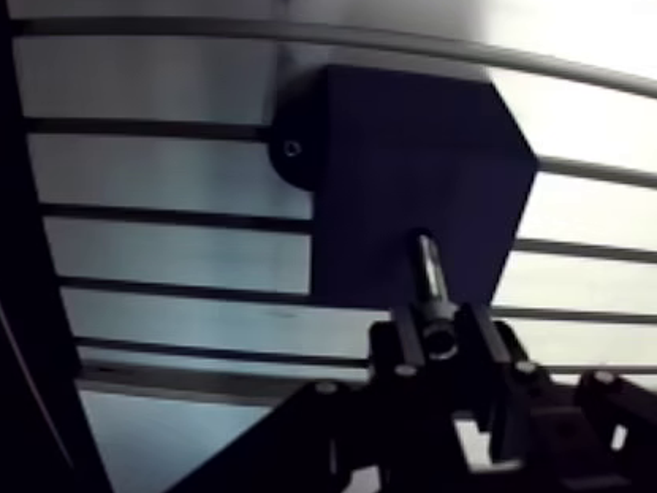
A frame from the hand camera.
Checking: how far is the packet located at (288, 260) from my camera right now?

Packet not found.

Locate the dark block and estimate the distance from the camera (mm).

(399, 178), 205 mm

Where in the image can you see the slotted table?

(170, 187)

Give the 3D distance separating the surface at (594, 59) and the surface at (556, 344).

189 mm.

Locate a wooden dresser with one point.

Not visible.

